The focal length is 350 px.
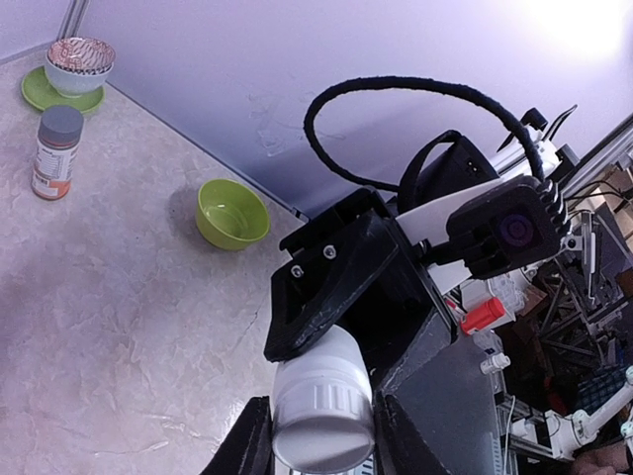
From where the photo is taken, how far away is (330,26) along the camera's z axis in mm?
510

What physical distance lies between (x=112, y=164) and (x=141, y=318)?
9.30 inches

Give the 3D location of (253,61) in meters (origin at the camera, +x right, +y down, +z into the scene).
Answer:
(-0.114, -0.314, 0.563)

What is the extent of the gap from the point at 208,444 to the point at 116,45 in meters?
0.72

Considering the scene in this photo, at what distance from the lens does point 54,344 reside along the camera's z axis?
10.23 inches

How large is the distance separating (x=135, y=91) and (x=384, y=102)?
50.3 cm

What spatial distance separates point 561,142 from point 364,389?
2.272 ft

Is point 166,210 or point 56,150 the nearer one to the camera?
point 56,150

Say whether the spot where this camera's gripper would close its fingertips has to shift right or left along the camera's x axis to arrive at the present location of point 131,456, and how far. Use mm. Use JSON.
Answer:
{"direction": "left", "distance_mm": 173}

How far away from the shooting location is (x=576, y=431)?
66.7 cm

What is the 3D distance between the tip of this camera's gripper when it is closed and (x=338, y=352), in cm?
2.0

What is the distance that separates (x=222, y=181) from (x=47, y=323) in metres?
0.31

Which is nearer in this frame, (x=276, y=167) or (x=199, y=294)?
(x=199, y=294)

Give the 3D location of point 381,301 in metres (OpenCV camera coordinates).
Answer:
(0.032, 0.031, 0.171)

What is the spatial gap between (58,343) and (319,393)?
31.4cm

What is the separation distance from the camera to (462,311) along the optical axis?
0.84 metres

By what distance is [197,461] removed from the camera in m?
0.28

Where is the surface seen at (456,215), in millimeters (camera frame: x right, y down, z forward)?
(61, -10, 146)

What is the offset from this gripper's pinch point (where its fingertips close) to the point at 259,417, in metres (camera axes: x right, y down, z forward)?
(-0.016, -0.006, -0.015)

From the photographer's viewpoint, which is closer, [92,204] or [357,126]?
[92,204]

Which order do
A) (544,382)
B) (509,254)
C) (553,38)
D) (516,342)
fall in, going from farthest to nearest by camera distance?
(516,342) > (544,382) > (553,38) > (509,254)

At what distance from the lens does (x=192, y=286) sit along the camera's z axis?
0.41 meters

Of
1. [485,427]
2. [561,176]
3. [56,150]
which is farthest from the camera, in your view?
[485,427]

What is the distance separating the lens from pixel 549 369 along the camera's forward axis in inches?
102.38

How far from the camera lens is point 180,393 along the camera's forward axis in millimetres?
320

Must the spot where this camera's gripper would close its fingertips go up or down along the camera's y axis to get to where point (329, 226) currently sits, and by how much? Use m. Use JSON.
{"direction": "up", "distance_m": 0.057}

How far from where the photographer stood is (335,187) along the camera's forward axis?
2.273 ft
